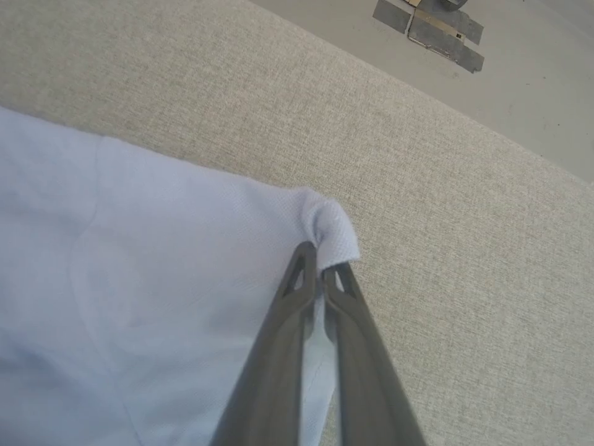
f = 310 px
* **the spot at (453,91) z-depth (centimetres):** 58.1
* **est. distance the spot at (492,148) to the spot at (104,41) (centimetres):** 21.9
* **distance camera to the spot at (492,148) (centimetres):** 18.3
* **Euclidean the spot at (508,316)–the spot at (443,88) (centimetres):** 54.9
* **depth of the spot at (371,128) (centimetres):** 16.5
* **the spot at (30,46) z-depth (centimetres):** 13.5
* **more remote of the spot at (443,88) and the spot at (508,316):** spot at (443,88)
